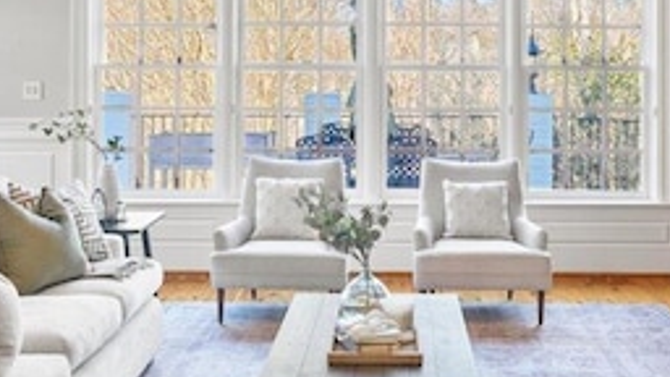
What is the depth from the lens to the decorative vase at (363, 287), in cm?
393.0
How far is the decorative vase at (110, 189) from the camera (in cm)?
561.3
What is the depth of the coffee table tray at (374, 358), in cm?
333.9
